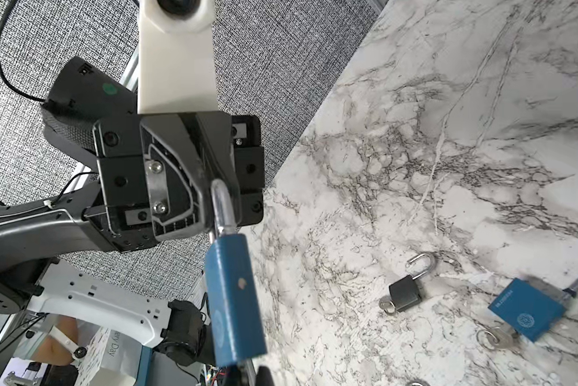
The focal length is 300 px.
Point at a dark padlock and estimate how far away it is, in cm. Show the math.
Position in the image: (405, 296)
Edge pixels: (389, 313), (433, 255)
Span in pixels = √((433 - 389)² + (313 - 255)²) = 73 px
Physical span ≈ 7.9 cm
Distance from the camera = focal length · physical span / span in pixels = 300 · 7.9 / 73 = 32.5 cm
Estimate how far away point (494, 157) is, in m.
0.327
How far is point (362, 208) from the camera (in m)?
0.458
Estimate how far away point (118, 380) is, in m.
0.853
